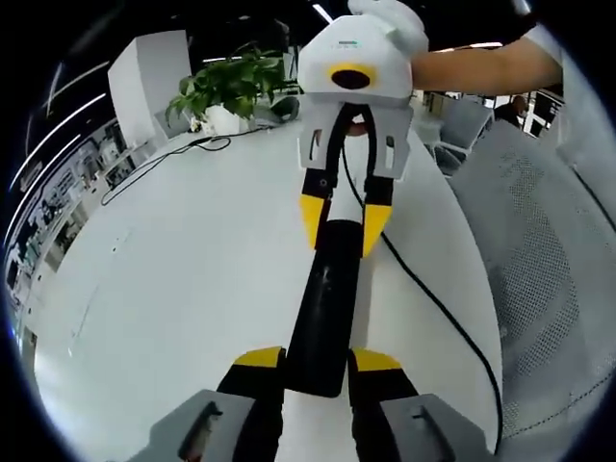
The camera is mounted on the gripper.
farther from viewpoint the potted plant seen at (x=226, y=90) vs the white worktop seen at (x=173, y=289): The potted plant
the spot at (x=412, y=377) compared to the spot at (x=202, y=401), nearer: The spot at (x=202, y=401)
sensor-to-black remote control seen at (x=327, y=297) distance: 0.133 m
